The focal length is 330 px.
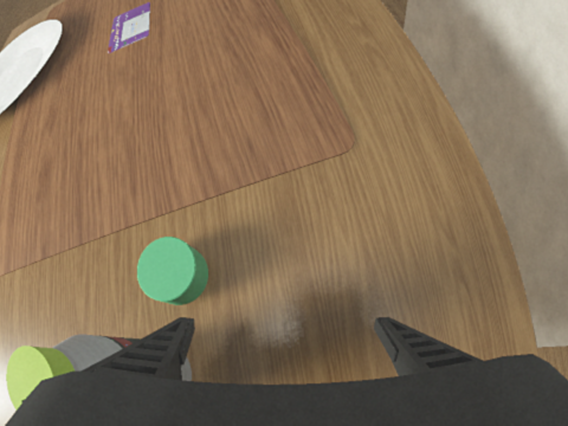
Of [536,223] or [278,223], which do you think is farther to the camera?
[536,223]

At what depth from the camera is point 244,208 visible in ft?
0.713

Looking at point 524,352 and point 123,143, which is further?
point 123,143

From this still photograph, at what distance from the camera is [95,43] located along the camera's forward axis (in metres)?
0.326

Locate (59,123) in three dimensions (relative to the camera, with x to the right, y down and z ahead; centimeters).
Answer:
(-23.3, -9.5, 27.9)

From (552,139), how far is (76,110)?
1.915ft

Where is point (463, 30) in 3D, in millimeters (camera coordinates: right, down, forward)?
(326, -320, 464)

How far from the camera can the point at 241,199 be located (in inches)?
8.67

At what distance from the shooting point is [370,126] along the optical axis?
229mm

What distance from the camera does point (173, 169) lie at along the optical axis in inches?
9.24

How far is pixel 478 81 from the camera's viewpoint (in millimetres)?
478

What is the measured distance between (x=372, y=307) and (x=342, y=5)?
28.6 centimetres

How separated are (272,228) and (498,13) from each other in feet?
1.551

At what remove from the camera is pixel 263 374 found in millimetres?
177

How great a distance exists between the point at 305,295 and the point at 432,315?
0.079m

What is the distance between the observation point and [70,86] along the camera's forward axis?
30.0 cm

